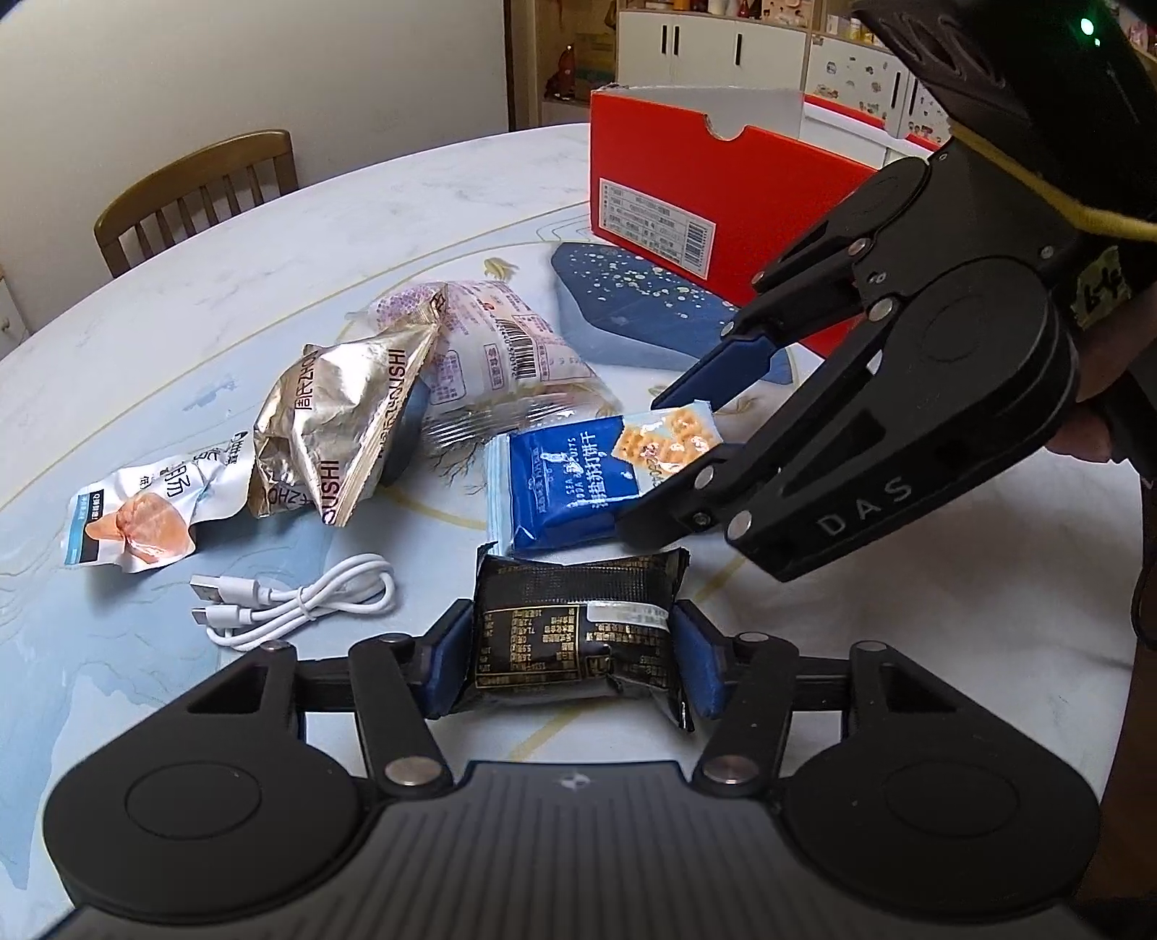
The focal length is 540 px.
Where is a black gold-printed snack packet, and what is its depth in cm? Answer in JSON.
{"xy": [556, 631], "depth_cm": 12.9}
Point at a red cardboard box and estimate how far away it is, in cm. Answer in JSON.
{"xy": [705, 181], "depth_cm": 26.5}
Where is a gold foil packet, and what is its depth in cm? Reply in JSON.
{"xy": [323, 432], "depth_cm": 16.6}
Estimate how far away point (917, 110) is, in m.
1.256
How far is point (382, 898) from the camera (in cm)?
3.8
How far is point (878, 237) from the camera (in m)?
0.126
